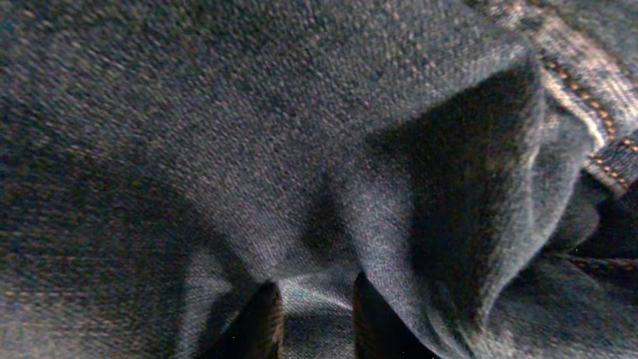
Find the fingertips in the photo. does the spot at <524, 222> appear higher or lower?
higher
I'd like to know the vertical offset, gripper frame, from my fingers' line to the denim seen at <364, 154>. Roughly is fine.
up 2 in
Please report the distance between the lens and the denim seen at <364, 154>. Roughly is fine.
3 in
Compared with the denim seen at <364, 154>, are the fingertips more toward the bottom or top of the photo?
bottom
